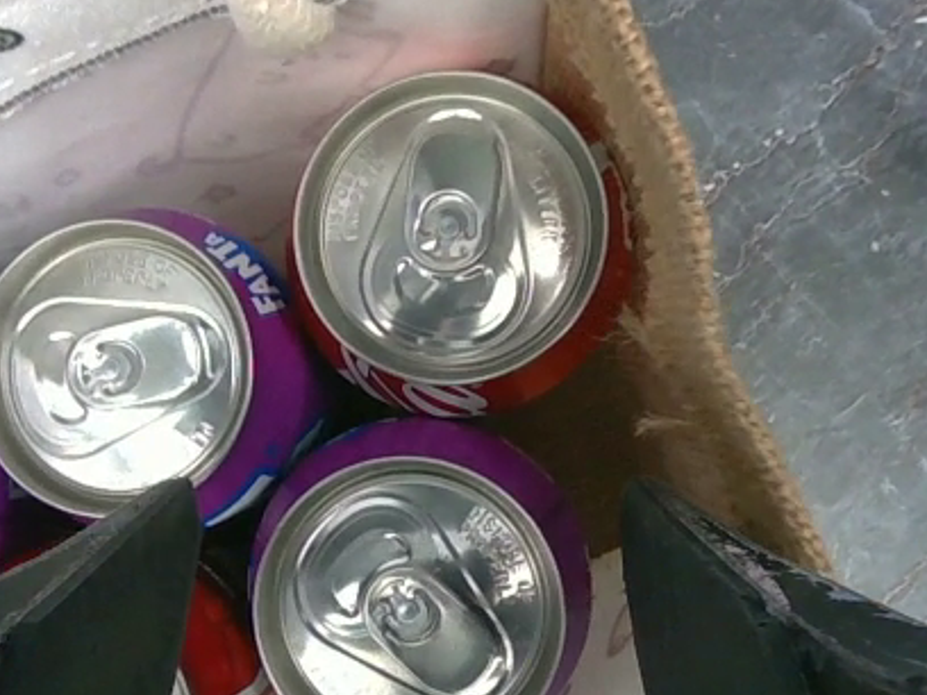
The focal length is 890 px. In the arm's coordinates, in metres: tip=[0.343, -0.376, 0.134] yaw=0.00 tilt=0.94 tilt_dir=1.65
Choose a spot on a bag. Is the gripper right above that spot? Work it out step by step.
Bag: at (148, 62)
Going straight down, the gripper lands at: (407, 497)
Offset right in the picture ≈ -0.041 m
Offset up in the picture ≈ 0.073 m
Picture right, in the arm's axes = (cos(yaw), sin(yaw)) = (cos(0.00), sin(0.00)) = (1.000, 0.000)
Picture up, in the arm's axes = (-sin(yaw), cos(yaw)) = (0.000, 1.000)
Move = offset right * picture right + offset up * picture up = -0.041 * (1.000, 0.000) + 0.073 * (0.000, 1.000) = (-0.041, 0.073) m
New position = tip + move = (0.343, -0.376) + (-0.041, 0.073) = (0.302, -0.303) m
Distance to move = sqrt((-0.041)^2 + 0.073^2) = 0.084 m
Lined up (within 0.02 m)? 0.084 >= 0.02, so no
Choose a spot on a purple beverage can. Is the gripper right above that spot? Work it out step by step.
Purple beverage can: at (421, 566)
Going straight down, the gripper lands at: (407, 497)
Offset right in the picture ≈ 0.003 m
Offset up in the picture ≈ -0.012 m
Picture right, in the arm's axes = (cos(yaw), sin(yaw)) = (cos(0.00), sin(0.00)) = (1.000, 0.000)
Picture up, in the arm's axes = (-sin(yaw), cos(yaw)) = (0.000, 1.000)
Move = offset right * picture right + offset up * picture up = 0.003 * (1.000, 0.000) + (-0.012) * (0.000, 1.000) = (0.003, -0.012) m
New position = tip + move = (0.343, -0.376) + (0.003, -0.012) = (0.346, -0.388) m
Distance to move = sqrt(0.003^2 + (-0.012)^2) = 0.012 m
Lined up (within 0.02 m)? 0.012 < 0.02, so yes
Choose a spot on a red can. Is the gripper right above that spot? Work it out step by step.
Red can: at (462, 262)
Going straight down, the gripper lands at: (407, 497)
Offset right in the picture ≈ 0.011 m
Offset up in the picture ≈ 0.040 m
Picture right, in the arm's axes = (cos(yaw), sin(yaw)) = (cos(0.00), sin(0.00)) = (1.000, 0.000)
Picture up, in the arm's axes = (-sin(yaw), cos(yaw)) = (0.000, 1.000)
Move = offset right * picture right + offset up * picture up = 0.011 * (1.000, 0.000) + 0.040 * (0.000, 1.000) = (0.011, 0.040) m
New position = tip + move = (0.343, -0.376) + (0.011, 0.040) = (0.354, -0.336) m
Distance to move = sqrt(0.011^2 + 0.040^2) = 0.041 m
Lined up (within 0.02 m)? 0.041 >= 0.02, so no
